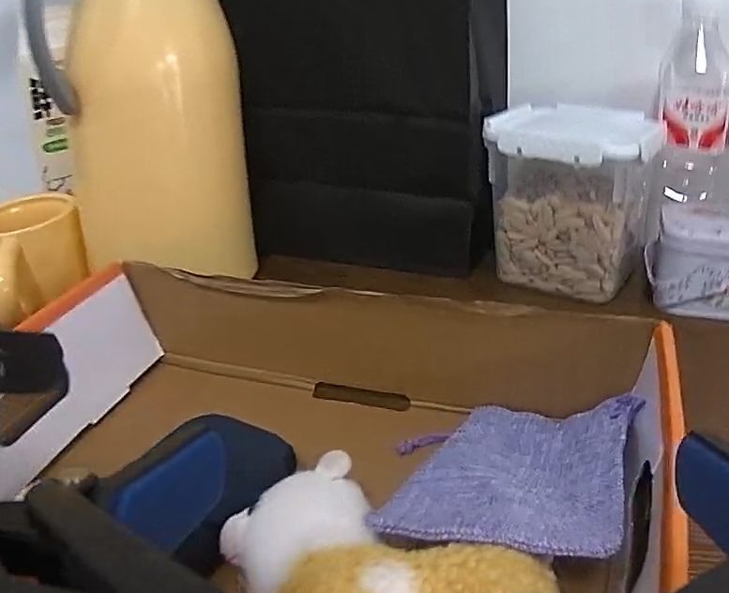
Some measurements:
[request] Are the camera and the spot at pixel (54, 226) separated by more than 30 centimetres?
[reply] Yes.
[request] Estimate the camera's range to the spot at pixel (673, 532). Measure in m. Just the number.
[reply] 0.199
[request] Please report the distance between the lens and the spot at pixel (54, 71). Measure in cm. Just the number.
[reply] 42.0
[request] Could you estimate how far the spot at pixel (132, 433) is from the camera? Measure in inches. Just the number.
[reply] 15.0
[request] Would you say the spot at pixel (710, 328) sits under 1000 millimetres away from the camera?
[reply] Yes.
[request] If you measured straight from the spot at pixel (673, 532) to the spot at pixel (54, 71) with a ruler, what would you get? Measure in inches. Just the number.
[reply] 17.3
